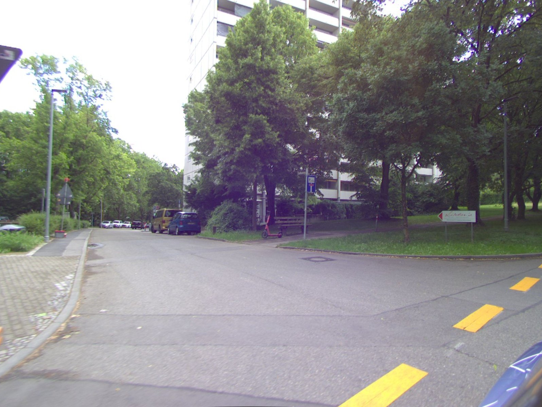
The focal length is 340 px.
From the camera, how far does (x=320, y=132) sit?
1011 inches

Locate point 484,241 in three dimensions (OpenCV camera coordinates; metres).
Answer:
(7.68, 1.31, 12.61)

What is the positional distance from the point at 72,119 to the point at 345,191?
117 feet

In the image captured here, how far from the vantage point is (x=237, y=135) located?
17.4 meters

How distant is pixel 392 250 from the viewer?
1102 cm

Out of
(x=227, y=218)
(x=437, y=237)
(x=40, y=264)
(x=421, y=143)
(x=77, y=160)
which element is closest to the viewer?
(x=40, y=264)

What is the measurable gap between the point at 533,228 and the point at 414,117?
10239mm

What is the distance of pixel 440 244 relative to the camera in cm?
1165

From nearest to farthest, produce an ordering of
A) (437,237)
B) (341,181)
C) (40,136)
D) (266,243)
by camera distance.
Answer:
(266,243), (437,237), (40,136), (341,181)

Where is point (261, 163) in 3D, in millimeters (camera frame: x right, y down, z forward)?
(-504, -1906, 16895)

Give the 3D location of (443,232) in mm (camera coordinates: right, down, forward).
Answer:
(7782, 1253, 15698)

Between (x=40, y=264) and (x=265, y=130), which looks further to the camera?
(x=265, y=130)

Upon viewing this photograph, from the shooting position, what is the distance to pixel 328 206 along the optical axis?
112 ft

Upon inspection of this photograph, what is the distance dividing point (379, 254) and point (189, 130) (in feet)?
66.3

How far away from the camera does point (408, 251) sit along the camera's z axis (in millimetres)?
10678

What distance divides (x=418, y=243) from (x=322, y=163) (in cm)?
1404

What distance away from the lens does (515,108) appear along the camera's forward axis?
24530 mm

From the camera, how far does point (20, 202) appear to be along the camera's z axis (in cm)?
5219

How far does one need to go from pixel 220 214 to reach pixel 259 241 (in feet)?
25.5

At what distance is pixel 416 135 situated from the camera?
1282 cm

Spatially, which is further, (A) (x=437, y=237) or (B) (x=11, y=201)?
(B) (x=11, y=201)

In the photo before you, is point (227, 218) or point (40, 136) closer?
point (227, 218)

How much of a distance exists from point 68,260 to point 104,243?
562 cm
